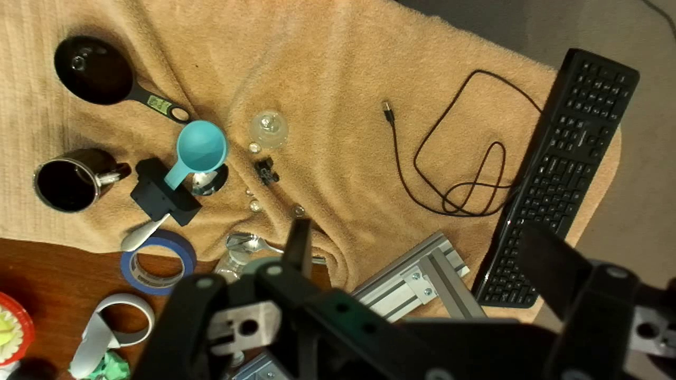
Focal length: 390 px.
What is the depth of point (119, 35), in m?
0.502
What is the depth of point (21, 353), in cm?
61.3
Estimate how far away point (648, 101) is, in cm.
138.4
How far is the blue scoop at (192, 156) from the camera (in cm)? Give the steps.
Physical size ~ 6.4 cm
Endpoints: (177, 151), (220, 165)
Apparent size = sqrt((220 - 177)**2 + (165 - 151)**2) = 45 px
Distance from the camera = focal length * physical size / apparent size = 390 * 6.4 / 45 = 55.5 cm
